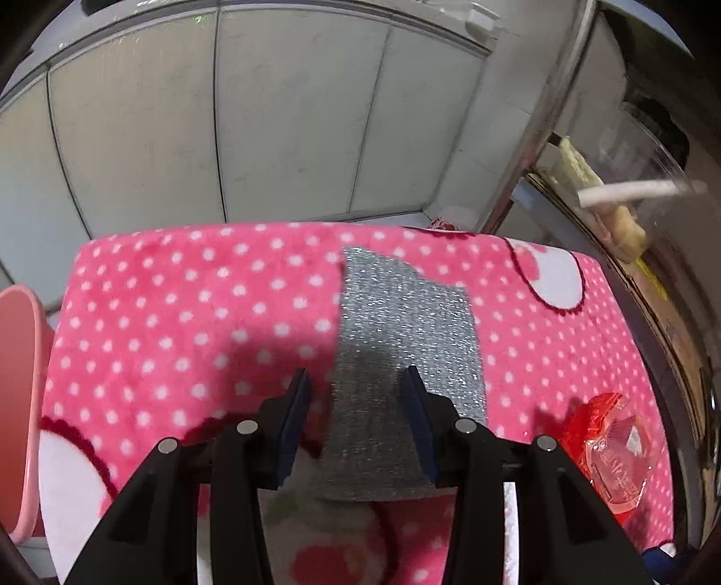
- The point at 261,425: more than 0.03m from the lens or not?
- Yes.
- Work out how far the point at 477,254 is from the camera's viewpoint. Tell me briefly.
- About 0.194m from the camera.
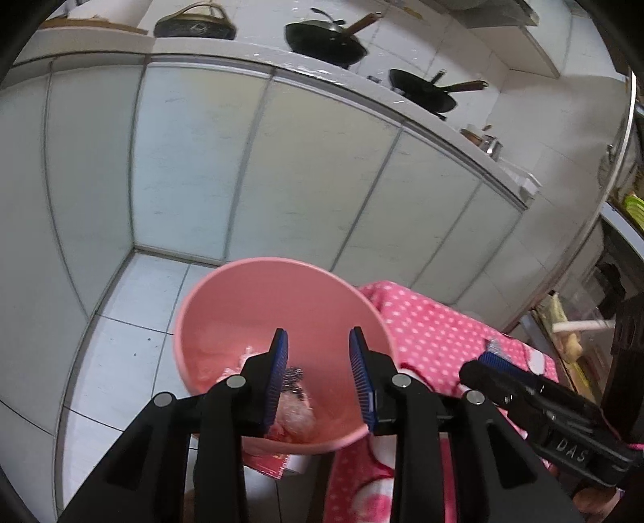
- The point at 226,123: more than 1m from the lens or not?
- No.
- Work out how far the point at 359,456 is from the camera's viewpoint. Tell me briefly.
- About 0.186m from the camera.
